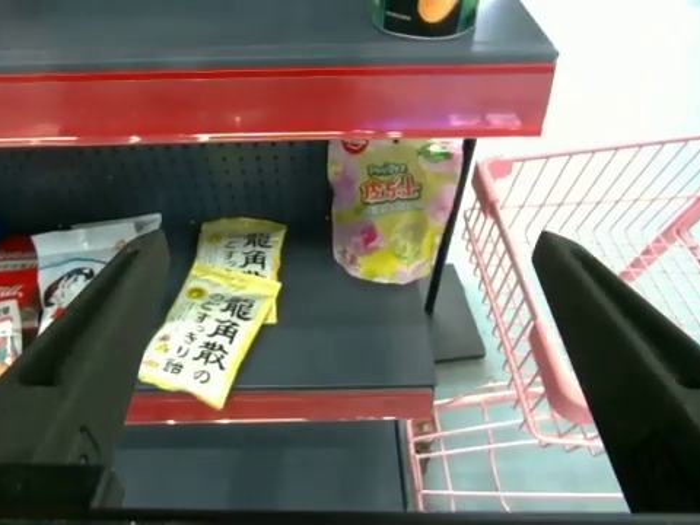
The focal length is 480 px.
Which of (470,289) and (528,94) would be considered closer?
(528,94)

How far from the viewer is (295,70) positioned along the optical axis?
0.864 ft

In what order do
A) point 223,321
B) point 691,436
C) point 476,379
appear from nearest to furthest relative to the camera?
point 691,436 < point 223,321 < point 476,379

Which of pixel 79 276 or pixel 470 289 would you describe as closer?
pixel 79 276

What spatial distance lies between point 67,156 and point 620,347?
2.393 ft

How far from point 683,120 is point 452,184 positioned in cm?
193.3

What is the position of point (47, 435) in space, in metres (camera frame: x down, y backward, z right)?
(0.025, -0.065, -0.043)

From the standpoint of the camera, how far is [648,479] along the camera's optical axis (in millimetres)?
85

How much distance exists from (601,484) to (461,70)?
1041 millimetres

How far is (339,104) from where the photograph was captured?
0.902ft

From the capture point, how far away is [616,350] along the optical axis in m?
0.094

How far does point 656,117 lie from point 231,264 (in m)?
2.055

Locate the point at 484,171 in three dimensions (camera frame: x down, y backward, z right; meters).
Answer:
(-0.097, -0.525, 0.143)

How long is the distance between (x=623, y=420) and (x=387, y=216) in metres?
0.551

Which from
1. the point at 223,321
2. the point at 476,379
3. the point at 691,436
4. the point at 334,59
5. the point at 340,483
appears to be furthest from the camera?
the point at 476,379

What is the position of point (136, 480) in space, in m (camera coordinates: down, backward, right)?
(0.405, -0.860, -0.396)

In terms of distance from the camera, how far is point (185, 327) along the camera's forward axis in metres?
0.601

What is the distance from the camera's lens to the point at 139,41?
0.867 ft

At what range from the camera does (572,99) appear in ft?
6.918

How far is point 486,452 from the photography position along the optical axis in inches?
40.86

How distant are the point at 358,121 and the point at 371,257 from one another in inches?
15.39

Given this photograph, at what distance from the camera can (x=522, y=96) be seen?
283mm

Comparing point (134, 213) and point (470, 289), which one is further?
point (470, 289)
